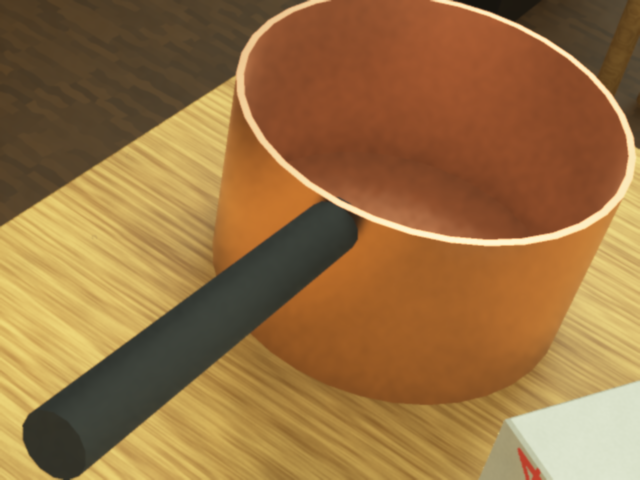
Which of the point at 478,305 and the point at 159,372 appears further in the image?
the point at 478,305

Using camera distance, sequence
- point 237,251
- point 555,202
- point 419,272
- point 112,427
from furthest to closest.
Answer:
point 555,202 > point 237,251 > point 419,272 > point 112,427

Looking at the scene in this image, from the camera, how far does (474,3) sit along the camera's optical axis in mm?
2026

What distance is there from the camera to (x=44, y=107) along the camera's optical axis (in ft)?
5.69

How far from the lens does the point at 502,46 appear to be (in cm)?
61.4

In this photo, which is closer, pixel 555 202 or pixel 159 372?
pixel 159 372

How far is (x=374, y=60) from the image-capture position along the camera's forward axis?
628 mm

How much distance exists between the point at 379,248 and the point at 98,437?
16.5cm

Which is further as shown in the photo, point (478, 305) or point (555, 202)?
point (555, 202)

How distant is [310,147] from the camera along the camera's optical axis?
65.1cm

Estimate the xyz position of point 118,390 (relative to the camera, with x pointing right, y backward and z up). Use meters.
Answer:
(-0.057, -0.371, -0.043)

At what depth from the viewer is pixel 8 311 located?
1.796 feet

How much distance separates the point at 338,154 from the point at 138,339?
0.28 metres

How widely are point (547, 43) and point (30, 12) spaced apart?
140.8 centimetres

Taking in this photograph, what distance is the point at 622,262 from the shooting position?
0.65m

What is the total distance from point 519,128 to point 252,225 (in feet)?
0.54

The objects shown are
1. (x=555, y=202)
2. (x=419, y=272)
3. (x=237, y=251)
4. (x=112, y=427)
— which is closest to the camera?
(x=112, y=427)

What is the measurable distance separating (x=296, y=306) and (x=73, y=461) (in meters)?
0.19

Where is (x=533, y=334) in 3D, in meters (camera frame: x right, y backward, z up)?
(0.089, -0.546, -0.039)

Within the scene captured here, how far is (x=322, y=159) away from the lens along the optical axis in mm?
654

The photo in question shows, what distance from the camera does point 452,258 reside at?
1.611 ft

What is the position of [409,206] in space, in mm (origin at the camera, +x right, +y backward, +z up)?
(44, -640, 16)

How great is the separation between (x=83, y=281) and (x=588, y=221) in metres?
0.22
